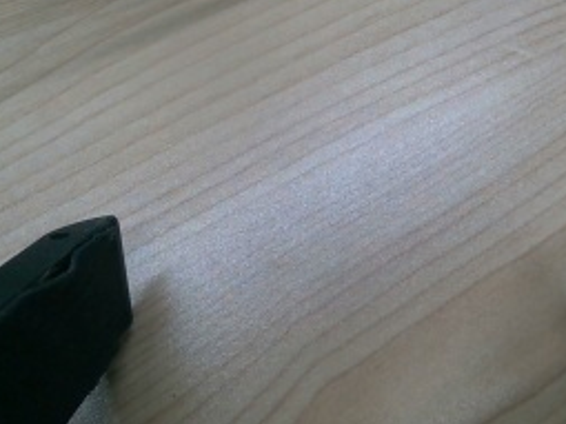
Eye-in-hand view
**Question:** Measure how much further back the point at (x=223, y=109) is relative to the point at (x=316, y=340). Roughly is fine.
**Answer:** 26 millimetres

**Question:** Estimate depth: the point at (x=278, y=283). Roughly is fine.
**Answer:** 103 millimetres

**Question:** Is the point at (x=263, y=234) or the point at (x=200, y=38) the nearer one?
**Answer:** the point at (x=263, y=234)

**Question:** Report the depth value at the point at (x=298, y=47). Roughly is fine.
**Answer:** 131 millimetres

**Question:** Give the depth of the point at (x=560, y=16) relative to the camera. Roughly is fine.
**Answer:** 132 millimetres

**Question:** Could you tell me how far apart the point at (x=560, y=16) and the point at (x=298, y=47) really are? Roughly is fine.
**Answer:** 76 millimetres

